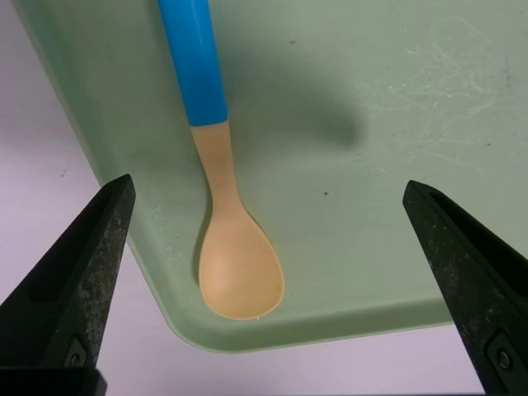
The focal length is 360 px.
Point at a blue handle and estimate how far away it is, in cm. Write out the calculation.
Location: (191, 27)
Endpoints: (174, 64), (216, 56)
Apparent span = √((216 − 174)² + (64 − 56)²) = 43 px
Physical span ≈ 1.4 cm
Distance = focal length × physical span ÷ apparent span = 360 × 1.4 ÷ 43 = 11.7 cm
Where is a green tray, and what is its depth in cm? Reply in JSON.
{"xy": [388, 91], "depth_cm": 13.7}
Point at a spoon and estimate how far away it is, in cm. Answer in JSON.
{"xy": [238, 270], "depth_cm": 17.4}
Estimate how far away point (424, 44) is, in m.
0.128
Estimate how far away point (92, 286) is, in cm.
8.6
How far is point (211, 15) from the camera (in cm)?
12.3
